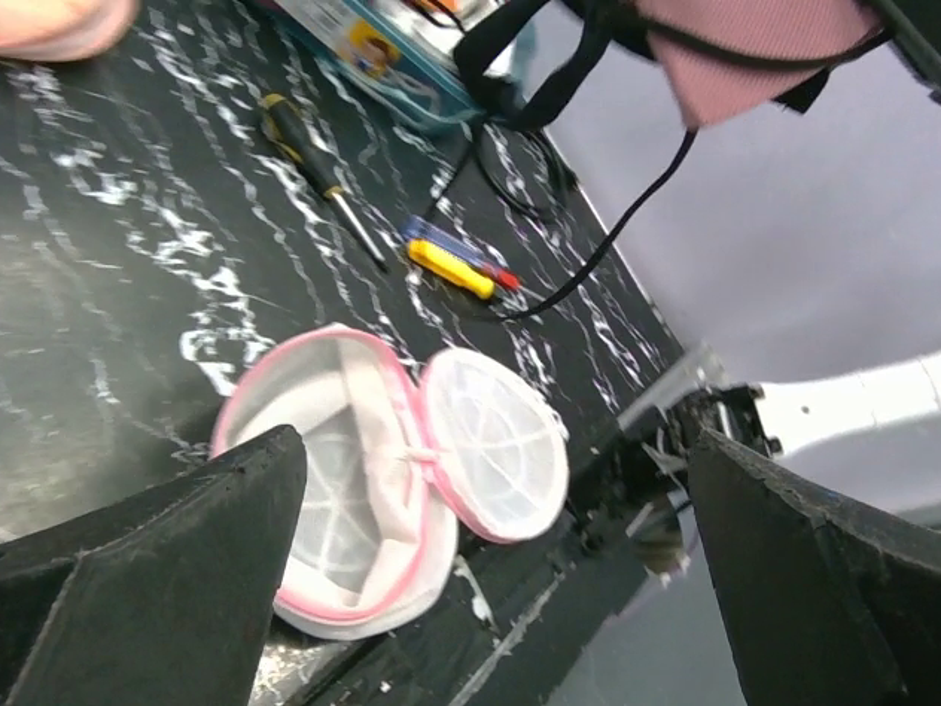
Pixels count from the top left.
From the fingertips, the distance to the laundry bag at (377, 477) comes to 0.27 m.
